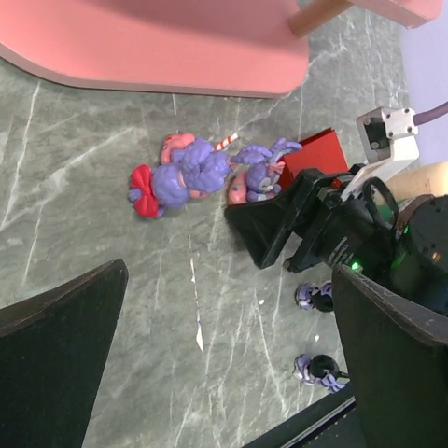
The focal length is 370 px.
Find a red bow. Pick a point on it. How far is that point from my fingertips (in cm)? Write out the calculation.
Where the fingertips would meet: pixel (226, 269), depth ≈ 14.9 cm
Red bow: pixel (146, 205), depth ≈ 30.0 cm
Forward = object depth - fingertip depth = 30.0 - 14.9 = 15.1 cm
Right of the fingertips ≈ -7.2 cm
Down from the fingertips ≈ -3.5 cm
Total distance = √(forward² + right² + down²) = √(15.1² + (-7.2)² + (-3.5)²) = 17.1 cm
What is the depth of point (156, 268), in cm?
32.0
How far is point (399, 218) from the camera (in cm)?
28.0
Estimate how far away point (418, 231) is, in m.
0.216
